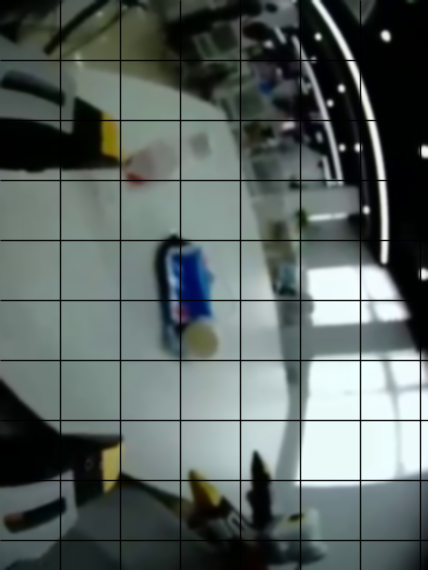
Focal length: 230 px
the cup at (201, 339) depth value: 41.6 centimetres.
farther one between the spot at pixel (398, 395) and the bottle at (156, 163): The spot at pixel (398, 395).
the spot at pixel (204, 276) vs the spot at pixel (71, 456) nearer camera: The spot at pixel (71, 456).
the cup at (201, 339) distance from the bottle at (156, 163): 30.4 centimetres.
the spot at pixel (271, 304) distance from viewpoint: 133.5 centimetres.
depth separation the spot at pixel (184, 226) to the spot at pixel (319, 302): 330.3 centimetres.
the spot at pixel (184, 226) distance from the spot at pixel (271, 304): 95.5 centimetres.
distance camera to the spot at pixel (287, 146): 219.1 centimetres.
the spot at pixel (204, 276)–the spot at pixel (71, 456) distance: 39.7 centimetres.
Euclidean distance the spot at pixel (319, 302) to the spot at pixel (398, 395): 222.1 centimetres.
